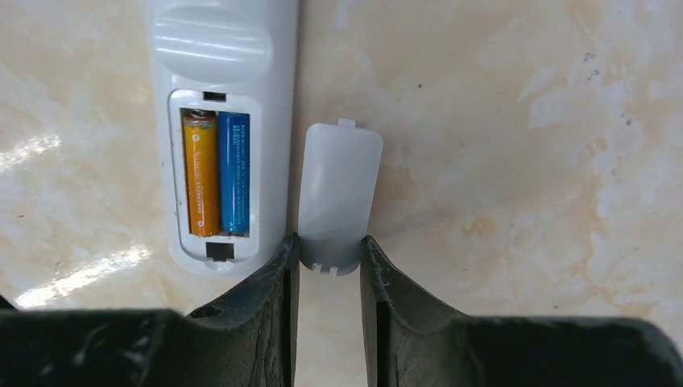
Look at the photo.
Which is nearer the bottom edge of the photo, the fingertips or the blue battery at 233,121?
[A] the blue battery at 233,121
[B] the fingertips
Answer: [B]
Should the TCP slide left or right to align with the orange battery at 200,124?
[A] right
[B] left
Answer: [B]
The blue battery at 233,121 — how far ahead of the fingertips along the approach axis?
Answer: 0.3 in
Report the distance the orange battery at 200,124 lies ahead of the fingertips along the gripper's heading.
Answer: 0.2 in
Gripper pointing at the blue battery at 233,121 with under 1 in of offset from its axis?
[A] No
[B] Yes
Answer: [A]
